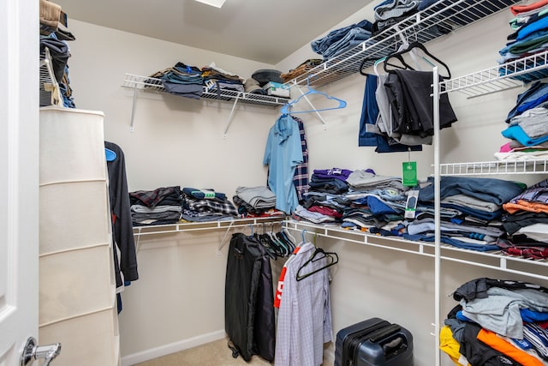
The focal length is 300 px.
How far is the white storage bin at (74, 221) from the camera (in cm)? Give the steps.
Edge pixels: (73, 182), (73, 248)
Physical size: about 26.4 cm
Size in pixels = 248 - 182 = 66 px
Distance = focal length * physical size / size in pixels = 300 * 26.4 / 66 = 120.0 cm
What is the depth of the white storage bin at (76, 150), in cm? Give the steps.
Edge pixels: (71, 108), (71, 182)
Physical size: about 29.4 cm
Size in pixels = 182 - 108 = 74 px
Distance = focal length * physical size / size in pixels = 300 * 29.4 / 74 = 119.2 cm
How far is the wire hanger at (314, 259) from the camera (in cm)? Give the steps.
Edge pixels: (295, 276), (338, 256)
Physical size: about 34.3 cm
Size in pixels = sqrt((338 - 295)^2 + (276 - 256)^2) = 47 px
Distance = focal length * physical size / size in pixels = 300 * 34.3 / 47 = 218.9 cm
